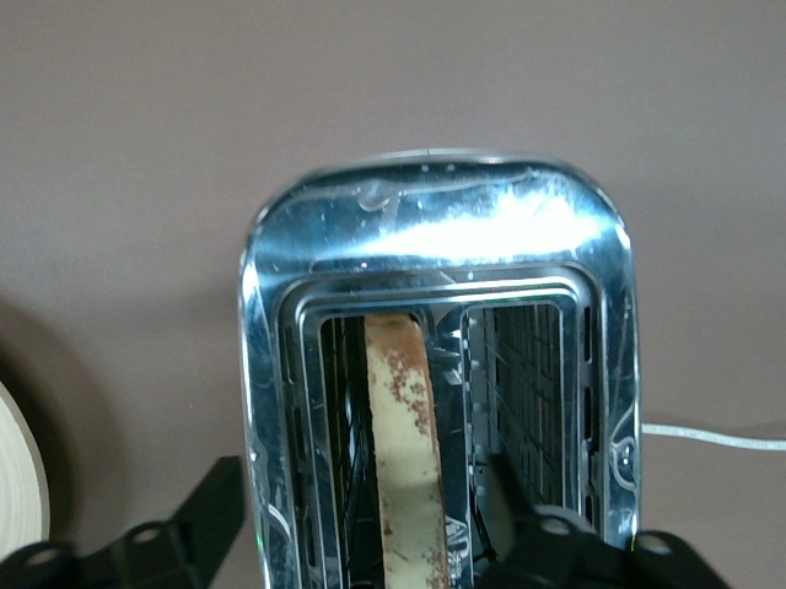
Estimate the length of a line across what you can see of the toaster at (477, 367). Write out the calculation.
True size ≈ 14.7 cm
Endpoints: (244, 376), (636, 361)
Apparent size = sqrt((636 - 244)^2 + (376 - 361)^2) = 392 px
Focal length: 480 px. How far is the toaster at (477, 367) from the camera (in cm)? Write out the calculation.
Distance from the camera = focal length * true size / apparent size = 480 * 14.7 / 392 = 18.0 cm
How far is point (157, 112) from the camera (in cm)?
33.4
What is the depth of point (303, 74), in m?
0.333
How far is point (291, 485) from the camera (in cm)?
17.8
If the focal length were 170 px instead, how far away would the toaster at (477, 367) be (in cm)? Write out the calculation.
Distance from the camera = focal length * true size / apparent size = 170 * 14.7 / 392 = 6.4 cm
